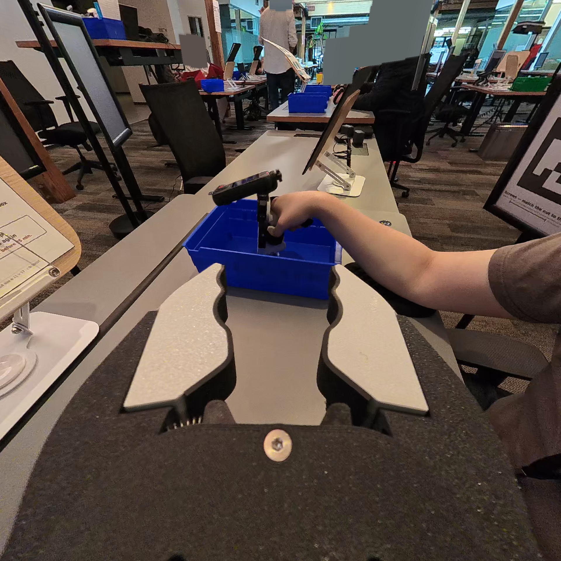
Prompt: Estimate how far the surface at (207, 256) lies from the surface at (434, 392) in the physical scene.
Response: Approximately 42 cm.

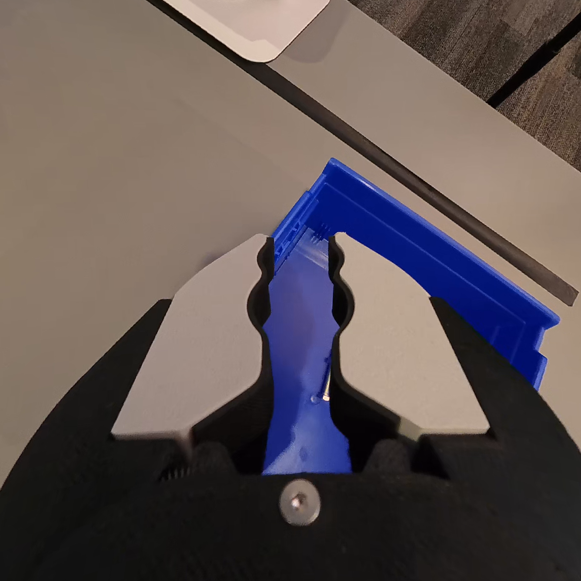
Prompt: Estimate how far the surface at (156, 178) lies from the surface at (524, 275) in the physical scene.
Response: Approximately 40 cm.

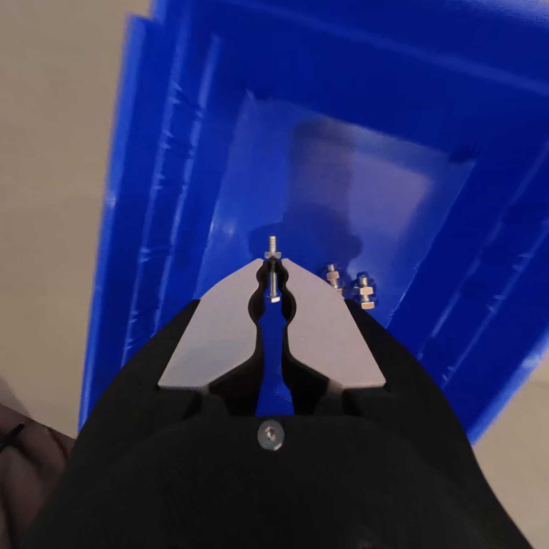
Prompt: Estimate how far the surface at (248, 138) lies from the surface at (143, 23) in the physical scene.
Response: Approximately 10 cm.

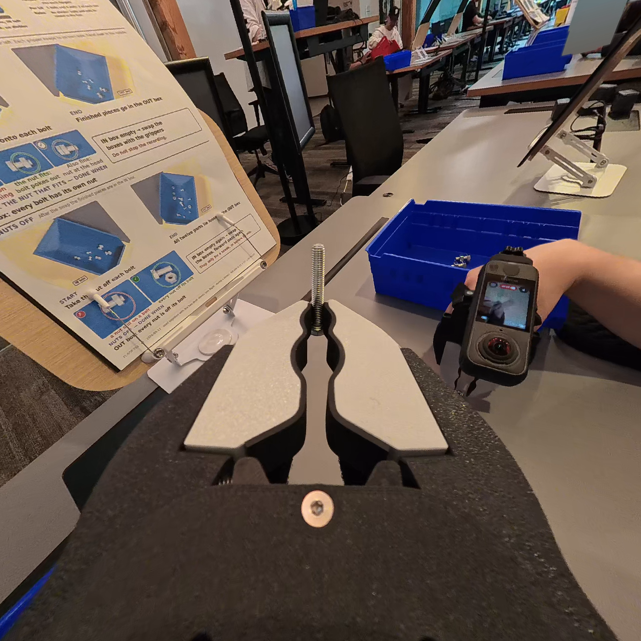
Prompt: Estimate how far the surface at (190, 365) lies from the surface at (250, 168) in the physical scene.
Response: Approximately 421 cm.

